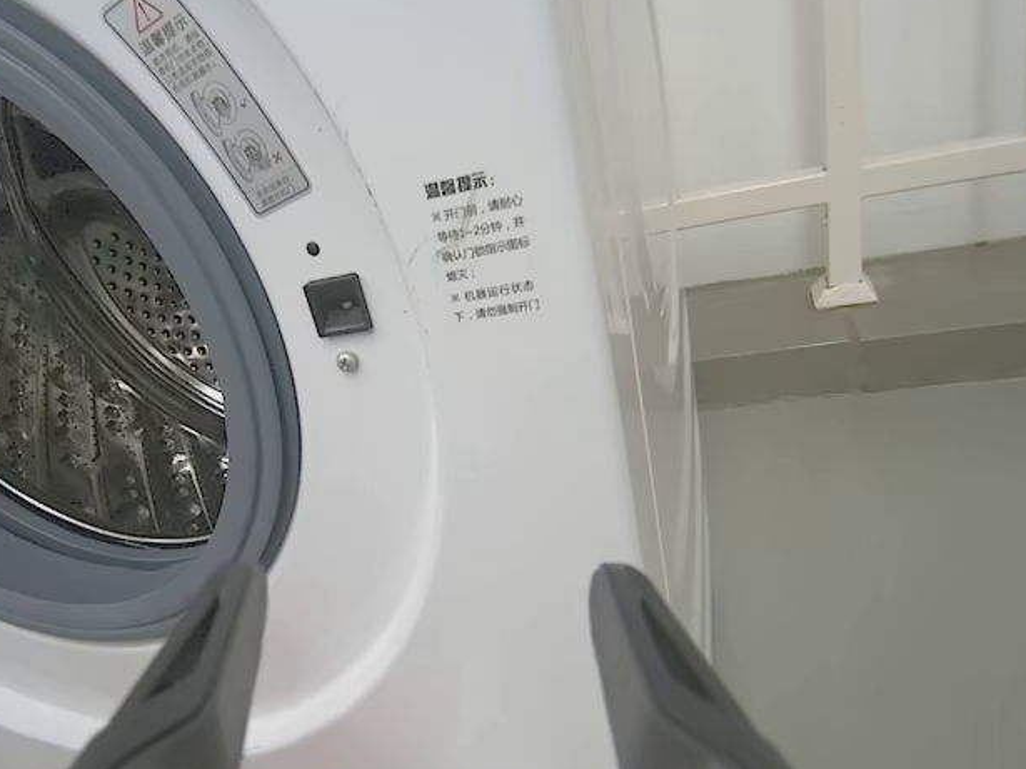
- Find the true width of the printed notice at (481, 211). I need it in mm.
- Probably around 29 millimetres.
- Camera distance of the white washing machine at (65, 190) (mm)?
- The white washing machine at (65, 190) sits about 662 millimetres away.
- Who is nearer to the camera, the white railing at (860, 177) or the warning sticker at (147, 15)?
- The nearer one is the warning sticker.
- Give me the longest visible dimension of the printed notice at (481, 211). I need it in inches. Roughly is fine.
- Looks like 2 inches.
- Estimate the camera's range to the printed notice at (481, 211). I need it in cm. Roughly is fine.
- Roughly 24 centimetres.
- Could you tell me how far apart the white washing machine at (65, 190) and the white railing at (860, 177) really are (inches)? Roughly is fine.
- The distance is about 31 inches.
